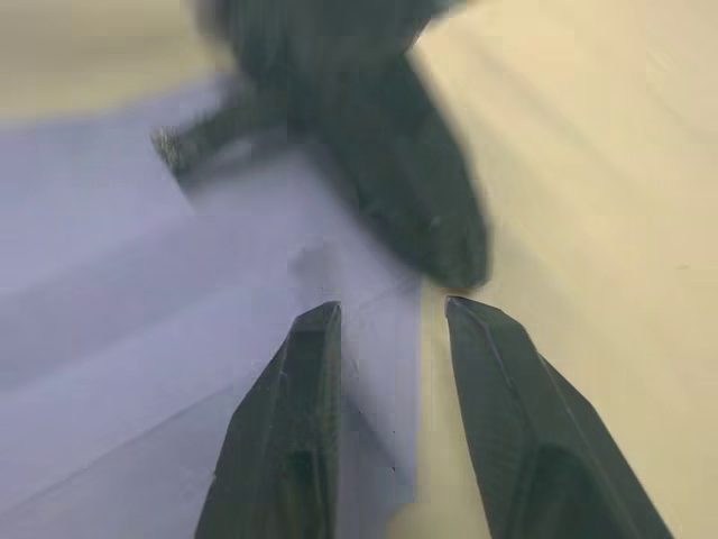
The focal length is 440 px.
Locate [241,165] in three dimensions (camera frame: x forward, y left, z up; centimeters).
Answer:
(13.3, 3.6, 3.0)

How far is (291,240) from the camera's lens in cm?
12.5

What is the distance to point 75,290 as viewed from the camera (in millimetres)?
104

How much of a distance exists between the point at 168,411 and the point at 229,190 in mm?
64

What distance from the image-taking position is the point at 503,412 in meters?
0.067

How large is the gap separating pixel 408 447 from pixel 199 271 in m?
0.067

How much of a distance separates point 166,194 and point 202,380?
57 millimetres

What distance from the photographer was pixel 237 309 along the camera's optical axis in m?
0.107

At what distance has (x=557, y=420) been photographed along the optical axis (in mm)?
62

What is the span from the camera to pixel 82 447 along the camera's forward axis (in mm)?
89

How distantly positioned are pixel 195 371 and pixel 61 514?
3.5cm

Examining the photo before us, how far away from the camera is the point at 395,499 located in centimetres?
8.9

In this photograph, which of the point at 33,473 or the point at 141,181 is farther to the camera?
the point at 141,181

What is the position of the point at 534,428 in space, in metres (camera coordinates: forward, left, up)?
(0.060, -0.024, -0.022)

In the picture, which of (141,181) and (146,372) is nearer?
(146,372)

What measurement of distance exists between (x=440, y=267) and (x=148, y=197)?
84 mm

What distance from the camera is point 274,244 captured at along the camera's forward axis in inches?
4.85

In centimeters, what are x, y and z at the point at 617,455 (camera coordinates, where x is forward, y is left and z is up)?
(6.1, -3.6, -2.6)

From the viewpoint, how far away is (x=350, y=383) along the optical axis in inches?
3.97
